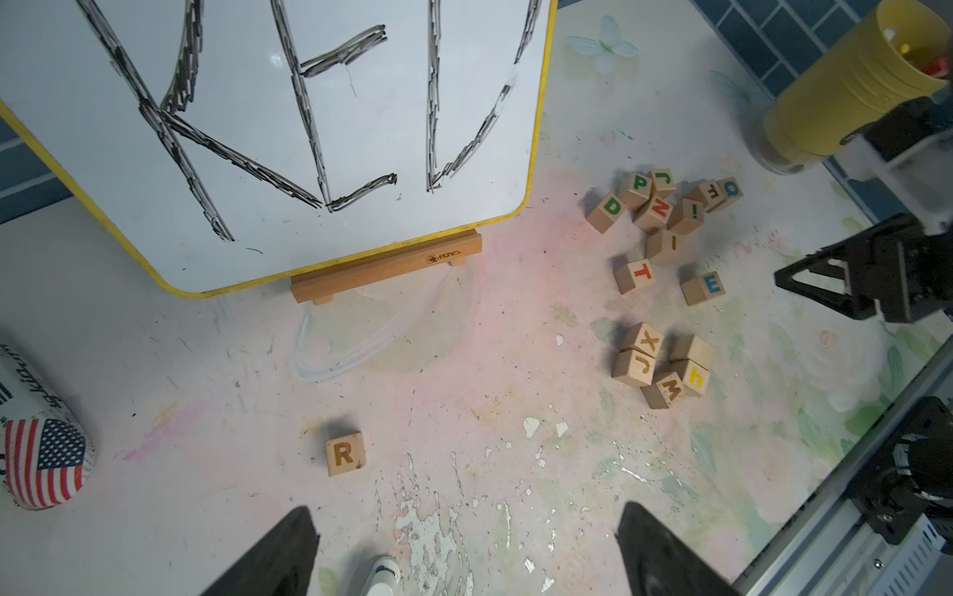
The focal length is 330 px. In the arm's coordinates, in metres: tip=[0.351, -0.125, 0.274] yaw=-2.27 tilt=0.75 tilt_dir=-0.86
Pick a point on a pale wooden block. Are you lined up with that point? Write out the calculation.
Pale wooden block: pixel (643, 338)
Going straight down, the gripper lands at: (428, 443)
Gap right in the picture ≈ 0.238 m
Gap up in the picture ≈ 0.104 m
Picture right, in the arm's axes = (cos(yaw), sin(yaw)) = (cos(-2.27), sin(-2.27)) = (-0.644, -0.765)
Picture up, in the arm's axes = (-sin(yaw), cos(yaw)) = (0.765, -0.644)
Move = gap right × picture right + gap up × picture up = 0.238 × (-0.644, -0.765) + 0.104 × (0.765, -0.644) = (-0.074, -0.249) m
New position = tip + move = (0.351, -0.125) + (-0.074, -0.249) = (0.277, -0.374) m
Length of the move = √((-0.074)² + (-0.249)²) = 0.260 m
Lined up (within 0.02 m)? 0.260 ≥ 0.02, so no
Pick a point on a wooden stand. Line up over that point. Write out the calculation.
Wooden stand: pixel (315, 286)
Going straight down, the gripper lands at: (428, 443)
Gap right in the picture ≈ -0.110 m
Gap up in the picture ≈ 0.134 m
Picture right, in the arm's axes = (cos(yaw), sin(yaw)) = (cos(-2.27), sin(-2.27)) = (-0.644, -0.765)
Picture up, in the arm's axes = (-sin(yaw), cos(yaw)) = (0.765, -0.644)
Move = gap right × picture right + gap up × picture up = -0.110 × (-0.644, -0.765) + 0.134 × (0.765, -0.644) = (0.173, -0.002) m
New position = tip + move = (0.351, -0.125) + (0.173, -0.002) = (0.524, -0.127) m
Length of the move = √(0.173² + (-0.002)²) = 0.173 m
Lined up to begin with (within 0.02 m)? 0.173 ≥ 0.02, so no
